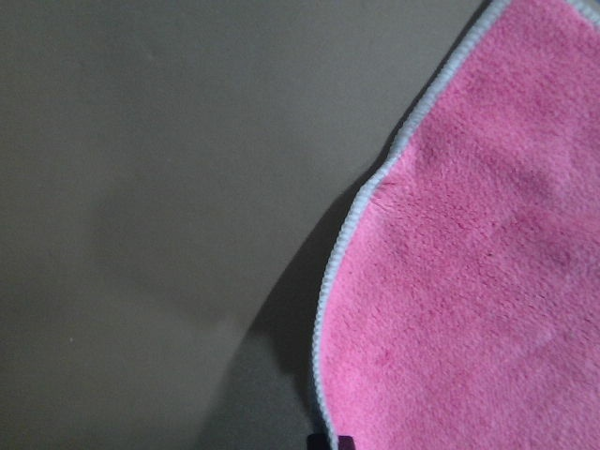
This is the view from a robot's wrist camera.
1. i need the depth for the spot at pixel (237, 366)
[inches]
7.6 in
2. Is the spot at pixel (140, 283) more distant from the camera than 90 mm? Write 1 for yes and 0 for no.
1
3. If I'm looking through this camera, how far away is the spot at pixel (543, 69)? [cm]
19.4 cm
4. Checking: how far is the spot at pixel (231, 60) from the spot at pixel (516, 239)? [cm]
14.8 cm
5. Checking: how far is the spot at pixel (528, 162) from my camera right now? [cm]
19.3 cm
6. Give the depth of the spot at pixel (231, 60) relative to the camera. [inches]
7.4 in
